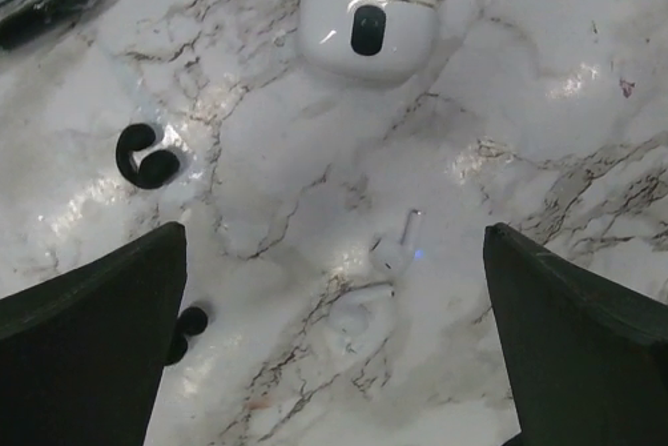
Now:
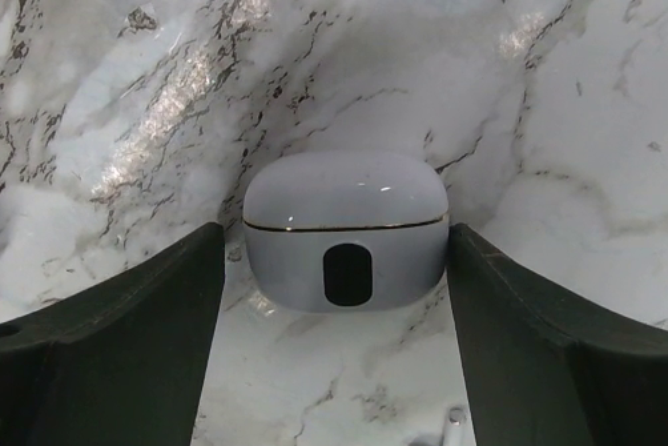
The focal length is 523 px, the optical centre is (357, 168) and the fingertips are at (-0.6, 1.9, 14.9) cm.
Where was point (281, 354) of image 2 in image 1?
[294, 133]
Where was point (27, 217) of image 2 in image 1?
out of view
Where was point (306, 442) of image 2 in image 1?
[296, 223]
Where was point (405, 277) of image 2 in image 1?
[404, 41]
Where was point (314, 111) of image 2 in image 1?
out of view
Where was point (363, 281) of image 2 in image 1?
[378, 37]
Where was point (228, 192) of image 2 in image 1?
out of view
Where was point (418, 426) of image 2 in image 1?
[386, 222]
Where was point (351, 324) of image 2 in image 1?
[352, 112]
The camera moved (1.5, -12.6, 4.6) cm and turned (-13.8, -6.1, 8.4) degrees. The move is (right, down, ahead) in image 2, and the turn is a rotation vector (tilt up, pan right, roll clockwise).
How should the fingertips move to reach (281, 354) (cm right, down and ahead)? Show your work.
Same point in image 1: (294, 133)
Lens distortion: small
Without the rotation = (294, 133) rotated by (13.8, 6.1, -8.4) degrees = (334, 9)
Parallax in y = 9 - 354 = -345 px
Pixels from centre = 9 - 168 = -159 px
Depth = (focal length × move down - pixels from centre × move ahead) / parallax = (523 × (-12.6) - (-159) × 4.6) / (-345) = (-6589.8 - (-731.4)) / (-345) = -5858.4 / (-345) = 17.0 cm
Right of the camera = (x - centre x) × depth / focal length = (281 - 357) × 17.0 / 523 = -2.5 cm
Down from the camera = (y - centre y) × depth / focal length = (354 - 168) × 17.0 / 523 = 6.0 cm
From the fingertips = (right, down, depth) - fingertips = (-2.5, 6.0, 17.0) - (-0.6, 1.9, 14.9) = (-1.9, 4.1, 2.1) cm
Between the fingers? no
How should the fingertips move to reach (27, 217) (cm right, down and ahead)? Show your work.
Same point in image 1: out of view, so can't triangulate
Depth ≈ 14.9 cm
Right of the camera = (x - centre x) × depth / focal length = (27 - 357) × 14.9 / 523 = -9.4 cm
Down from the camera = (y - centre y) × depth / focal length = (217 - 168) × 14.9 / 523 = 1.4 cm
From the fingertips = (right, down, depth) - fingertips = (-9.4, 1.4, 14.9) - (-0.6, 1.9, 14.9) = (-8.8, -0.5, 0.0) cm
Between the fingers? no
